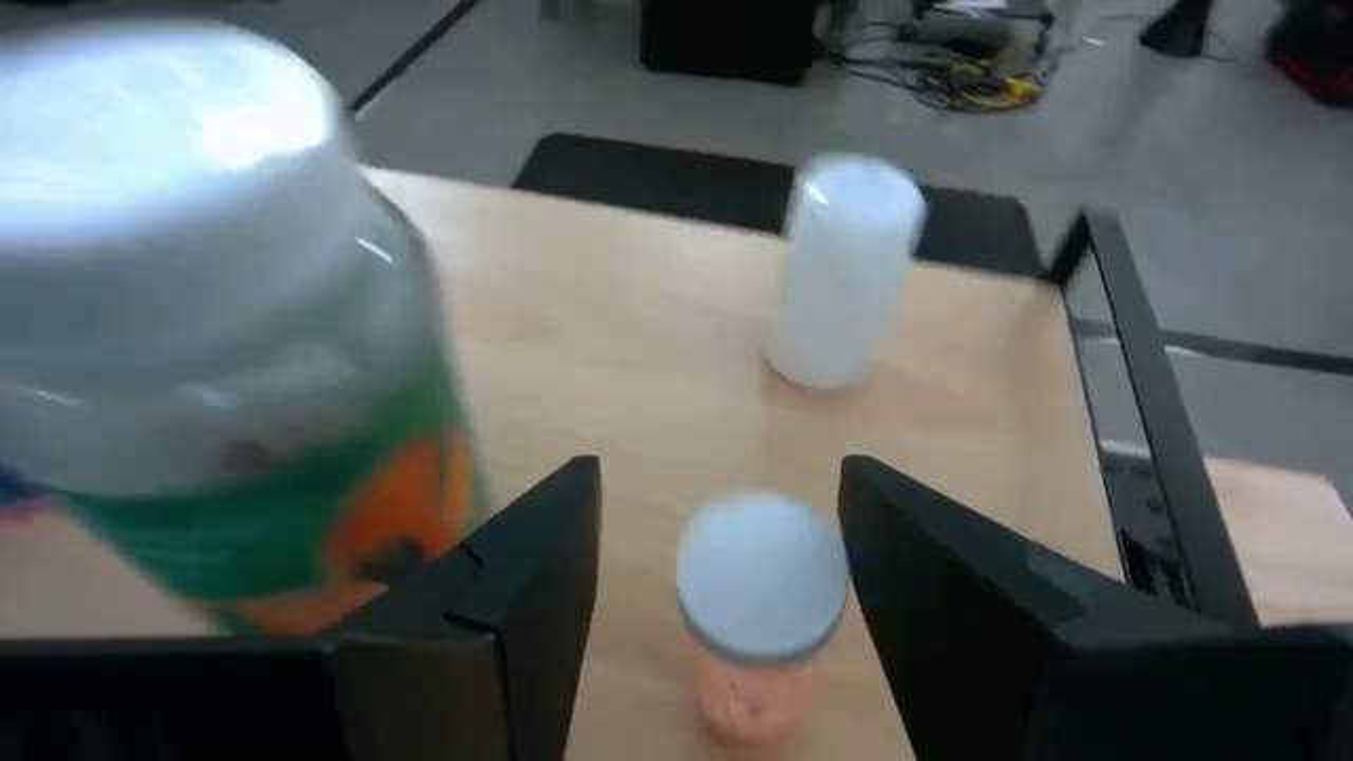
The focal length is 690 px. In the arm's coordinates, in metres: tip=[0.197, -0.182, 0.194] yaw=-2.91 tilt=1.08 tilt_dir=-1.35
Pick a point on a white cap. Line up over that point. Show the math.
White cap: at (755, 633)
Going straight down, the gripper lands at: (734, 525)
Error right in the image ≈ 0.003 m
Error up in the image ≈ -0.018 m
Image right, in the arm's axes = (cos(yaw), sin(yaw)) = (cos(-2.91), sin(-2.91)) = (-0.973, -0.230)
Image up, in the arm's axes = (-sin(yaw), cos(yaw)) = (0.230, -0.973)
Move = error right * image right + error up * image up = 0.003 * (-0.973, -0.230) + (-0.018) * (0.230, -0.973) = (-0.007, 0.017) m
New position = tip + move = (0.197, -0.182) + (-0.007, 0.017) = (0.190, -0.165) m
Distance to move = sqrt((-0.007)^2 + 0.017^2) = 0.018 m
Lined up to begin with (within 0.02 m)? 0.018 < 0.02, so yes
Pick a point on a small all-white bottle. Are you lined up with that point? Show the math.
Small all-white bottle: at (840, 269)
Going straight down, the gripper lands at: (734, 525)
Error right in the image ≈ 0.032 m
Error up in the image ≈ 0.080 m
Image right, in the arm's axes = (cos(yaw), sin(yaw)) = (cos(-2.91), sin(-2.91)) = (-0.973, -0.230)
Image up, in the arm's axes = (-sin(yaw), cos(yaw)) = (0.230, -0.973)
Move = error right * image right + error up * image up = 0.032 * (-0.973, -0.230) + 0.080 * (0.230, -0.973) = (-0.013, -0.085) m
New position = tip + move = (0.197, -0.182) + (-0.013, -0.085) = (0.184, -0.267) m
Distance to move = sqrt((-0.013)^2 + (-0.085)^2) = 0.086 m
Lined up (within 0.02 m)? 0.086 >= 0.02, so no
